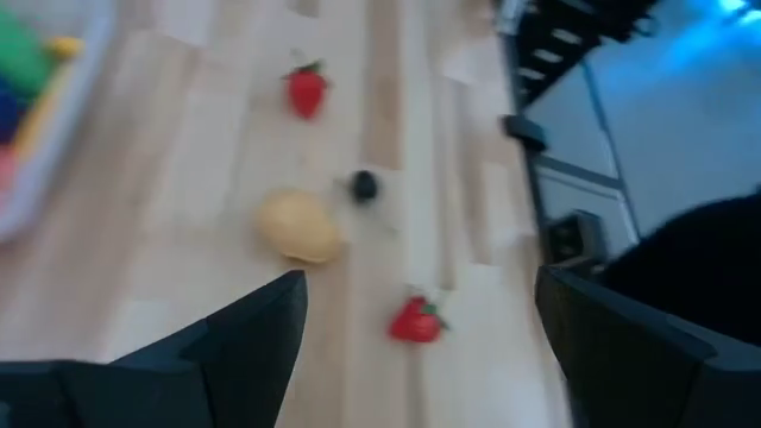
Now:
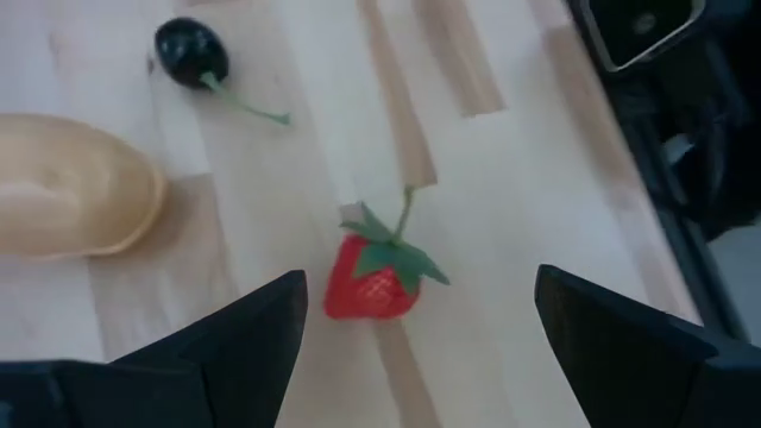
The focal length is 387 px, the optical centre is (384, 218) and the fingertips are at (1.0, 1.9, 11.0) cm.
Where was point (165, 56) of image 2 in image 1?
[359, 187]
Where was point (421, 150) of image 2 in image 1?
[450, 271]
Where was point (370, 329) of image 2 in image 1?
[405, 350]
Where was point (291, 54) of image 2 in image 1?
[406, 203]
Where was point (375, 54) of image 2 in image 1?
[440, 217]
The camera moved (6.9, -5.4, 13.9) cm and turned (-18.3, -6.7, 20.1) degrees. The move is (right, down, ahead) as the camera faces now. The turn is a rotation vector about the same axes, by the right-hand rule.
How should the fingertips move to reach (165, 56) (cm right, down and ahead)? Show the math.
In image 1: (359, 187)
Lens distortion: small
Without the rotation = (359, 187) rotated by (18.3, 6.7, -20.1) degrees = (371, 61)
Parallax in x = 371 - 165 = 206 px
Pixels from centre = 371 - 384 = -13 px
Depth = (focal length * move right - pixels from centre * move ahead) / parallax = (387 * 6.9 - (-13) * 13.9) / 206 = (2670.3 - (-180.7)) / 206 = 2851 / 206 = 13.8 cm
Right of the camera ≈ -7.9 cm
Down from the camera ≈ -5.9 cm
Offset = (right, down, depth) - fingertips = (-7.9, -5.9, 13.8) - (1.0, 1.9, 11.0) = (-8.9, -7.8, 2.8) cm
Is that point where the fingertips would close? no
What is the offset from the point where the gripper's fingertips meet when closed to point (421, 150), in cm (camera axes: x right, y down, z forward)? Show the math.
In image 1: (450, 271)
Lens distortion: small
Without the rotation = (450, 271) rotated by (18.3, 6.7, -20.1) degrees = (492, 113)
Parallax in x = 492 - 421 = 71 px
Pixels from centre = 492 - 384 = 108 px
Depth = (focal length * move right - pixels from centre * move ahead) / parallax = (387 * 6.9 - 108 * 13.9) / 71 = (2670.3 - 1501.2) / 71 = 1169.1 / 71 = 16.5 cm
Right of the camera = (x - centre x) * depth / focal length = (421 - 384) * 16.5 / 387 = 1.6 cm
Down from the camera = (y - centre y) * depth / focal length = (150 - 218) * 16.5 / 387 = -2.9 cm
Offset = (right, down, depth) - fingertips = (1.6, -2.9, 16.5) - (1.0, 1.9, 11.0) = (0.6, -4.8, 5.5) cm
Is that point where the fingertips would close? no
